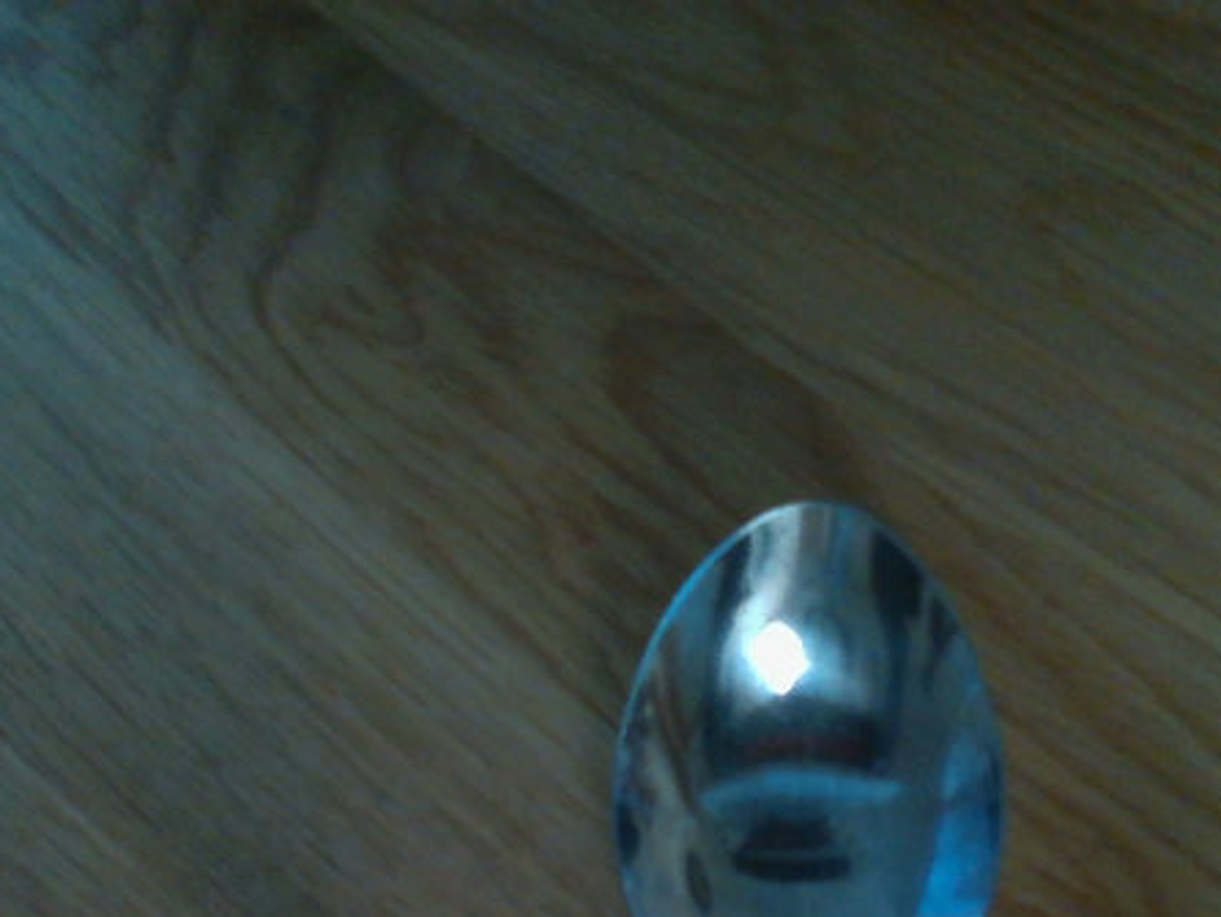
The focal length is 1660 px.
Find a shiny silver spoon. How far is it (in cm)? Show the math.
Pixel: (808, 795)
Opposite edges: (631, 907), (989, 907)
Apparent span = 989 - 631 = 358 px
Physical span ≈ 3.8 cm
Distance = focal length * physical span / apparent span = 1660 * 3.8 / 358 = 17.6 cm
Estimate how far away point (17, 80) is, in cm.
23.6
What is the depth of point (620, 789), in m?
0.18
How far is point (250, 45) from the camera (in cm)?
23.7
